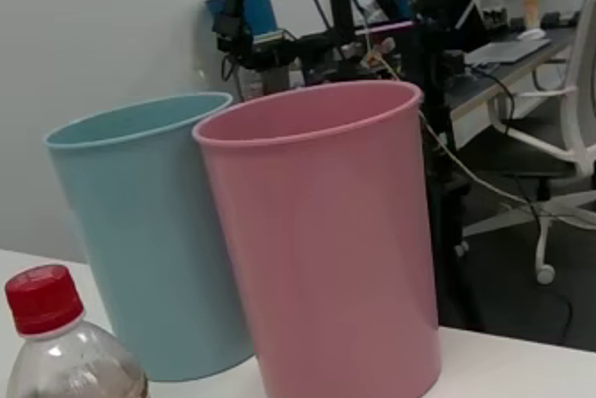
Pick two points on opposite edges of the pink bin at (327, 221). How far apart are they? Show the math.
Physical size: about 14.0 cm
Edges: (236, 274), (427, 235)
Apparent size = sqrt((427 - 236)^2 + (274 - 235)^2) = 195 px
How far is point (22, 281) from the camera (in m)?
0.321
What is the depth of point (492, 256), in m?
2.626
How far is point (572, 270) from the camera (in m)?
2.398
